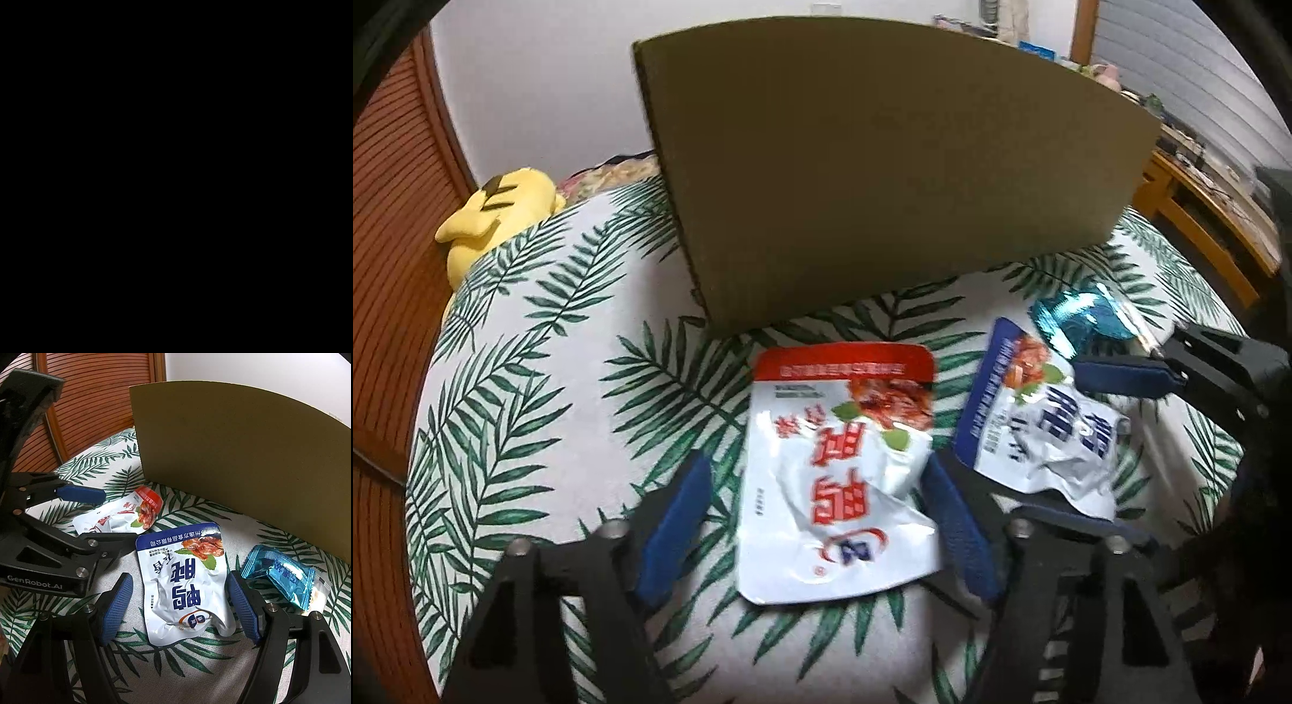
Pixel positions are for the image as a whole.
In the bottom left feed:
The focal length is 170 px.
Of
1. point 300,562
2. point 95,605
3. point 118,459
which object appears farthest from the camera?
point 118,459

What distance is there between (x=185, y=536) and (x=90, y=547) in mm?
71

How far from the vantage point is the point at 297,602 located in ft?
0.29

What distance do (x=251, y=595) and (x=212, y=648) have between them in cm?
4.6

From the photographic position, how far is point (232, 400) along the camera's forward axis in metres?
0.09

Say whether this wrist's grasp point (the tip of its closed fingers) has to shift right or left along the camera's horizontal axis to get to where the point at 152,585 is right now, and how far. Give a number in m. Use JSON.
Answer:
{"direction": "left", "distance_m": 0.021}

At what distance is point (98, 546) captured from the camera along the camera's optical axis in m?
0.10

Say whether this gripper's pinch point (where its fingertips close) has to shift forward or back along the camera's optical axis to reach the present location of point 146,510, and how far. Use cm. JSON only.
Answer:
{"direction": "forward", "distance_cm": 2.1}

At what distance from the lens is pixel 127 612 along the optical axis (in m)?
0.11

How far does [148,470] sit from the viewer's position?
0.20 meters

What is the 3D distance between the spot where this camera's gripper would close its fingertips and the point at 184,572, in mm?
23

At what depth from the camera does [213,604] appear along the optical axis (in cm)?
9.4

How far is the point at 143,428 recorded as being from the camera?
0.493ft

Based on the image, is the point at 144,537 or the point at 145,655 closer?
the point at 145,655

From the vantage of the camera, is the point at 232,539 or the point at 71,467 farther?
the point at 71,467

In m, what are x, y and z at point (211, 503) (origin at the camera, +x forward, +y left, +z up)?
(0.177, -0.038, 0.028)

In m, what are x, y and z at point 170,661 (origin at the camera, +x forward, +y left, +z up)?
(0.083, 0.004, -0.086)

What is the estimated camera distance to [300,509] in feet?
0.39

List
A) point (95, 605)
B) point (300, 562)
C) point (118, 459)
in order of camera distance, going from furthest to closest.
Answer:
point (118, 459) → point (300, 562) → point (95, 605)

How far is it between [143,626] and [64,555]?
0.07 meters

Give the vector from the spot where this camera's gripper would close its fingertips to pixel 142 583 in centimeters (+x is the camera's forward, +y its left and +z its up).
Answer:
(-0.7, 3.0, -0.3)

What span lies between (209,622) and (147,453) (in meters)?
0.18

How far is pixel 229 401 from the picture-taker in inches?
3.51

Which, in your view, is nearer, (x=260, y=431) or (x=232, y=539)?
(x=260, y=431)

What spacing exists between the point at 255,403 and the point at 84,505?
20.8cm

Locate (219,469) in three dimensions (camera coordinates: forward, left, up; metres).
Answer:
(0.143, -0.040, 0.054)

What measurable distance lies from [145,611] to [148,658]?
34 mm
